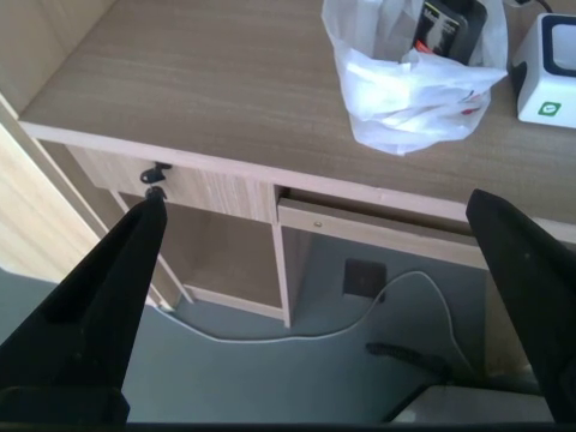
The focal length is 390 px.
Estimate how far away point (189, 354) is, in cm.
106.1
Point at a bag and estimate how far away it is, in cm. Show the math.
Position in the image: (411, 72)
Endpoints: (340, 77), (503, 77)
Span in the image = 503 - 340 = 163 px
Real span ≈ 16.3 cm
Depth = focal length × real span / span in the image = 390 × 16.3 / 163 = 39.0 cm
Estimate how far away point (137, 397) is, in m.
1.017
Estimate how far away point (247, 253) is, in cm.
106.1
